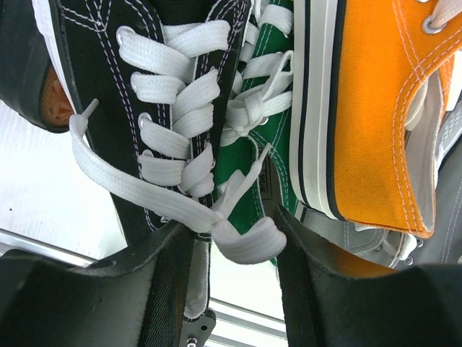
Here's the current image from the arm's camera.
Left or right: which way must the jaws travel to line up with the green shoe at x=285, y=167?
right
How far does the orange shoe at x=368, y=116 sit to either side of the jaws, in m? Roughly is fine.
0.07 meters to the right
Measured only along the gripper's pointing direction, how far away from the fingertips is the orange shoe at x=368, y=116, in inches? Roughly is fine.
roughly 1 inch
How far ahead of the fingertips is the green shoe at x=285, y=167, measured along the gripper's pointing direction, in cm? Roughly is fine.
roughly 3 centimeters
